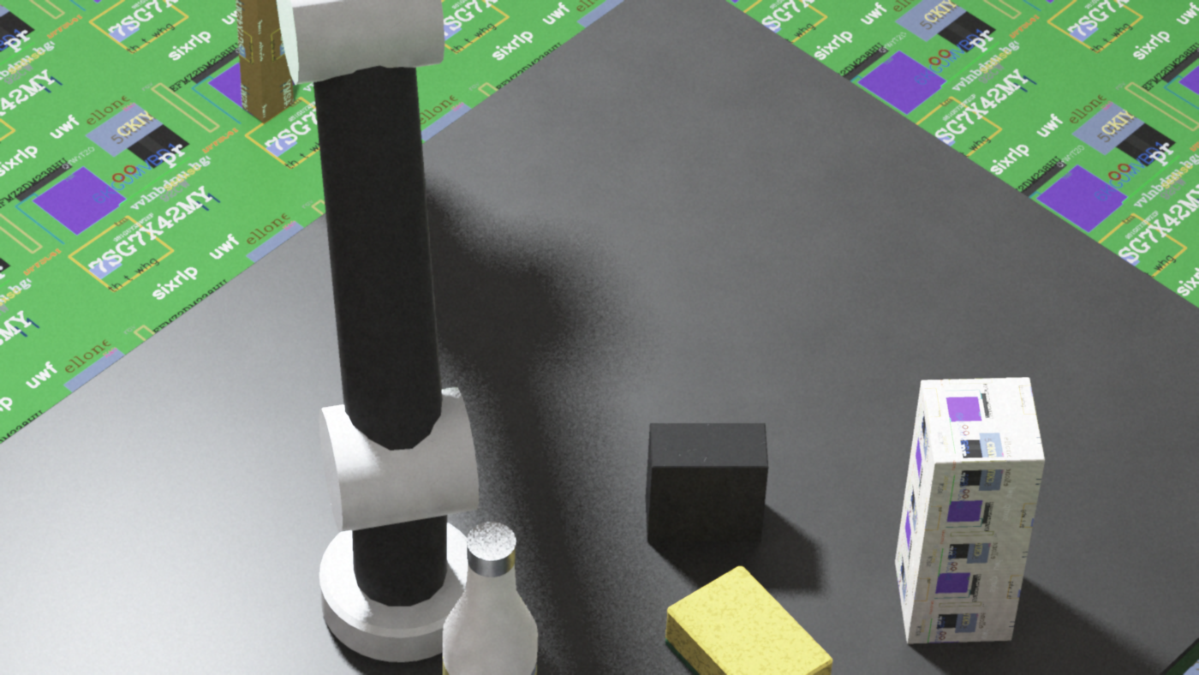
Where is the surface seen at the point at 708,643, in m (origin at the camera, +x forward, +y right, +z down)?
(2.438, 0.073, 0.204)

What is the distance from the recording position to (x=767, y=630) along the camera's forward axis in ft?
8.03

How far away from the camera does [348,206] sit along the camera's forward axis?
2265mm

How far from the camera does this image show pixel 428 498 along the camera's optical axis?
236.3 centimetres

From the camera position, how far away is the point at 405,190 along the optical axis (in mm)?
2266

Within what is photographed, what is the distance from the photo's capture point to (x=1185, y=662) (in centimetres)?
250.5

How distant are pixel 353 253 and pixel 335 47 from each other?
14.9cm

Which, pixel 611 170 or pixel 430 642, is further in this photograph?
pixel 611 170

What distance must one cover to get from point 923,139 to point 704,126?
0.17 meters

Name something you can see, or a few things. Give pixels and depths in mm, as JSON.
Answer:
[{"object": "bottle", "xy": [490, 612], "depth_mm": 2272}]

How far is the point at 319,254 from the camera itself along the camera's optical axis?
2.72 meters

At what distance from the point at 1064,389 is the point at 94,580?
70.9 cm

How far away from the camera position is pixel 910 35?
4249 millimetres

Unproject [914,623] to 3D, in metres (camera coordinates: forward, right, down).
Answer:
(2.474, 0.213, 0.193)

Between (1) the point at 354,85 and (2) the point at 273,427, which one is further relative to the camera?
(2) the point at 273,427

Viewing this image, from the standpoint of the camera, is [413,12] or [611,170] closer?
[413,12]

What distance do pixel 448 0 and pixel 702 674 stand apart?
192.8 cm

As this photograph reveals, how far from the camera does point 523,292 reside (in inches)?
106.19
